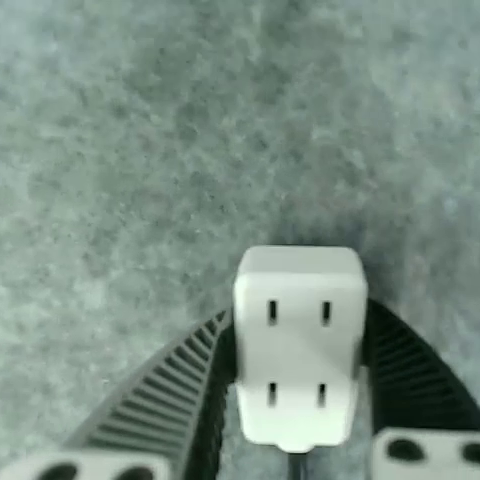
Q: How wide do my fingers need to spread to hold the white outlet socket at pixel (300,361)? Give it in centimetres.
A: 2.7 centimetres
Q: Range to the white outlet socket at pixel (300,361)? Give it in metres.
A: 0.099 metres
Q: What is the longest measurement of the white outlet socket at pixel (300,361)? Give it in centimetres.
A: 4.9 centimetres
